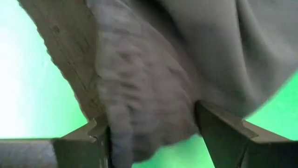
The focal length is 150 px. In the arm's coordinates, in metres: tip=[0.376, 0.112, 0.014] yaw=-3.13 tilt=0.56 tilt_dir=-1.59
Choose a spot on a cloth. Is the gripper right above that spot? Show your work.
Cloth: at (149, 93)
Spot straight below the gripper: (162, 109)
Error right in the picture ≈ -0.010 m
Error up in the picture ≈ 0.009 m
Picture right, in the arm's axes = (cos(yaw), sin(yaw)) = (cos(-3.13), sin(-3.13)) = (-1.000, -0.012)
Picture up, in the arm's axes = (-sin(yaw), cos(yaw)) = (0.012, -1.000)
Move = error right · picture right + error up · picture up = -0.010 · (-1.000, -0.012) + 0.009 · (0.012, -1.000) = (0.010, -0.009) m
Goal = tip + move = (0.376, 0.112) + (0.010, -0.009) = (0.386, 0.103) m
Distance to move = √(0.010² + (-0.009)²) = 0.013 m
Lined up (within 0.02 m)? 0.013 < 0.02, so yes
